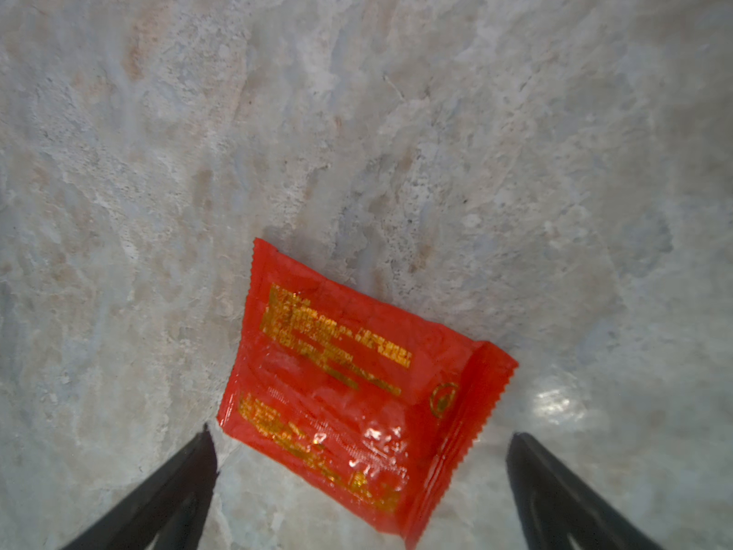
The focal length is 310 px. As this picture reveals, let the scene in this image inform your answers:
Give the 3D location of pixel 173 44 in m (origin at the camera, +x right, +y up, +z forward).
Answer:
(-0.083, 0.092, 0.131)

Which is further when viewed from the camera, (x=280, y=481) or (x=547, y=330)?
(x=280, y=481)

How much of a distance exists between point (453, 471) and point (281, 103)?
5.88 inches

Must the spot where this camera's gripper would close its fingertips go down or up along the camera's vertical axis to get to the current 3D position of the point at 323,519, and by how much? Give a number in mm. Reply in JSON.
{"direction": "down", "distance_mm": 55}

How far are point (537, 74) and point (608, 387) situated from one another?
0.103m

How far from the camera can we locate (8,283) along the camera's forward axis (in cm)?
16.9

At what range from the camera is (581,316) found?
10.8cm

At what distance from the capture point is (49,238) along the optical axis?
6.24 inches

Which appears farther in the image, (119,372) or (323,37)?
(119,372)

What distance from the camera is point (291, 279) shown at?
12.1 centimetres

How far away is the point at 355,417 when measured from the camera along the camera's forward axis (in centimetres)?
11.5

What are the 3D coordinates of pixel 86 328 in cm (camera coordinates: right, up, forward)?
(-14.7, -2.6, 16.0)

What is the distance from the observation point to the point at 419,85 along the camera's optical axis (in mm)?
111

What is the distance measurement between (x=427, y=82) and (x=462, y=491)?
14.9 cm

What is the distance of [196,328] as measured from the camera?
0.474 ft

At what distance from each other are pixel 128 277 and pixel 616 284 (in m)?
0.206

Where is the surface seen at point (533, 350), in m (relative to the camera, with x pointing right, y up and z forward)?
(0.060, -0.026, 0.113)

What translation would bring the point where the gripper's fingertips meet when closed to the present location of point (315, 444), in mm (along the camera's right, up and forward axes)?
(-18, -11, 26)

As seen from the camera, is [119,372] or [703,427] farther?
[119,372]

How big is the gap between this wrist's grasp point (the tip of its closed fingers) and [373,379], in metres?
0.025

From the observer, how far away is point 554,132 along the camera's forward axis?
103mm

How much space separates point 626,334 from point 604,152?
5.7 cm

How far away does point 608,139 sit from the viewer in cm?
10.0

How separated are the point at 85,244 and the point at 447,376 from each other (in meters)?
0.182

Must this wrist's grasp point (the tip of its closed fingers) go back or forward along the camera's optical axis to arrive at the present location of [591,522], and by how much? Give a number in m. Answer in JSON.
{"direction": "back", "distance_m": 0.030}
